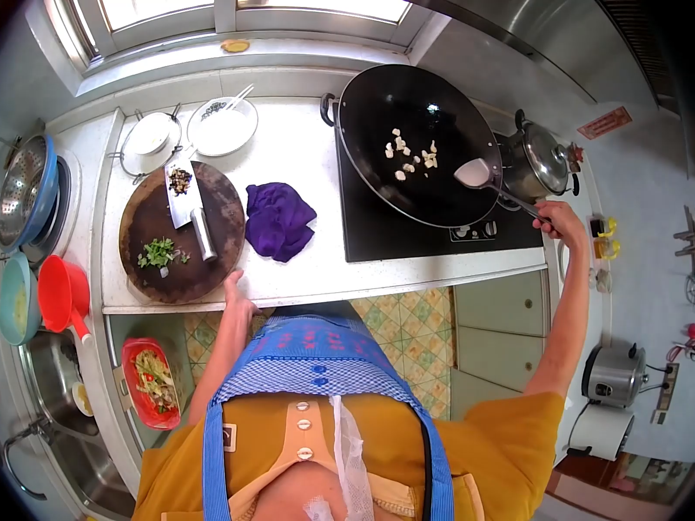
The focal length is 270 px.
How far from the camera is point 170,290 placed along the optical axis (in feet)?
1.58

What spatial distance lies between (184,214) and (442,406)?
1.71 meters

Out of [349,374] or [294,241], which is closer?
[349,374]

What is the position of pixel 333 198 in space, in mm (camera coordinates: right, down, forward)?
(-33, -150, 637)

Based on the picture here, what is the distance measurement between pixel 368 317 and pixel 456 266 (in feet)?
2.57

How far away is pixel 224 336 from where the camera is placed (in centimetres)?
40.6

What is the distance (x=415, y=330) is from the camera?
1.46 metres

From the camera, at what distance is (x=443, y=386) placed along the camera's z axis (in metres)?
1.48

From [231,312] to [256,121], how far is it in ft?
1.47

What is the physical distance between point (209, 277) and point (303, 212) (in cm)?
25.5

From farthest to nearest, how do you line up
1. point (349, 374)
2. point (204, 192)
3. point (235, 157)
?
point (235, 157) → point (204, 192) → point (349, 374)

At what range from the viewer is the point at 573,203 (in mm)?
582

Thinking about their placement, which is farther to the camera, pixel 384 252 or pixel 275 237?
pixel 384 252

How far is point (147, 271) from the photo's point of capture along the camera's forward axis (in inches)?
18.42

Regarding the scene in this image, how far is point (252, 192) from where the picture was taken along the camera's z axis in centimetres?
57.2

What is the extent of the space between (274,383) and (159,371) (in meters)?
0.59

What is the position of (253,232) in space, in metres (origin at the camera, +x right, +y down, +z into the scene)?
(-0.208, -0.061, 0.563)

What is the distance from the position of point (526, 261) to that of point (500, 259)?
14.6 cm

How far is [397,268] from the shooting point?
65.9cm

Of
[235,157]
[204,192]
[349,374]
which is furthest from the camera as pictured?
[235,157]

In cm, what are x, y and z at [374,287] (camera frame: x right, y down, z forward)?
(6.5, 6.6, 63.7)

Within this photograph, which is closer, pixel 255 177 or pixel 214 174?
pixel 214 174

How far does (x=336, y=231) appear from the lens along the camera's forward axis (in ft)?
2.06
